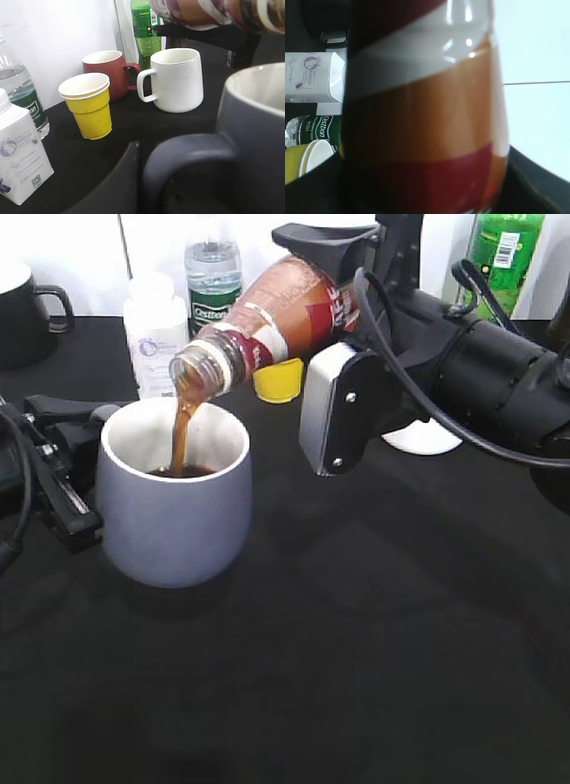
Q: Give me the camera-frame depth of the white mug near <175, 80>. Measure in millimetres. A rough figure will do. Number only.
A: 333
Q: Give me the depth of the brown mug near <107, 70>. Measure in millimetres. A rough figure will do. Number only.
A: 394
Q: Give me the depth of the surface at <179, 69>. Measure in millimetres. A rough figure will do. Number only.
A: 326
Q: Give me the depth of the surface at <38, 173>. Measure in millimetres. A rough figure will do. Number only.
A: 254
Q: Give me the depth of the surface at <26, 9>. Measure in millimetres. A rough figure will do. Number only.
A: 379
